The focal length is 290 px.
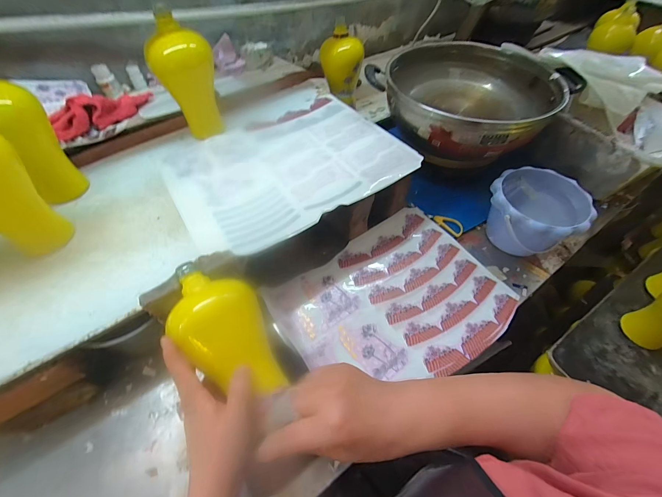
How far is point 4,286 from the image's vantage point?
40.6 centimetres

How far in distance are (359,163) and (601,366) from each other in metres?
0.563

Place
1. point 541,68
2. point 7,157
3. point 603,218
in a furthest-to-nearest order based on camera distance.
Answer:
point 603,218 → point 541,68 → point 7,157

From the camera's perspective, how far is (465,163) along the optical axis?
0.582 m

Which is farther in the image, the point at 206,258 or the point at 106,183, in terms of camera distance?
the point at 106,183

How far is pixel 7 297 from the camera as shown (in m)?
0.391

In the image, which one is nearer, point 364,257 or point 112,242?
point 112,242

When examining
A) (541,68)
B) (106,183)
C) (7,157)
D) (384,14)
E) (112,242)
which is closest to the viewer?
(7,157)

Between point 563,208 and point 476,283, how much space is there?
7.98 inches

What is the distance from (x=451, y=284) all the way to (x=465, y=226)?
0.439 feet

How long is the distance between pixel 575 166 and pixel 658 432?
604 millimetres

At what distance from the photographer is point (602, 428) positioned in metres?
0.248

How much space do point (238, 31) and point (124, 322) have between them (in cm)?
80.5

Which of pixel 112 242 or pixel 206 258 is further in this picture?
pixel 112 242

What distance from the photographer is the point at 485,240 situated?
1.946 feet

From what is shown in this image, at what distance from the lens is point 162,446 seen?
0.396 m

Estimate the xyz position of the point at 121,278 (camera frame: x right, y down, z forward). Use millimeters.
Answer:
(-288, 41, 404)

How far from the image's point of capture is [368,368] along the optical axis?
449 millimetres

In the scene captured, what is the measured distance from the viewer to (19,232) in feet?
1.301

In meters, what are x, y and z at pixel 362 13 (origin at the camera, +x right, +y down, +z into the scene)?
(0.103, -0.772, 0.967)

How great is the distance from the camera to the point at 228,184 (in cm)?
51.4

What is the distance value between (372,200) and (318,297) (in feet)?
0.642

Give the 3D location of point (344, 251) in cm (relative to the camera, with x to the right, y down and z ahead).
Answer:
(2.7, 0.7, 57.6)
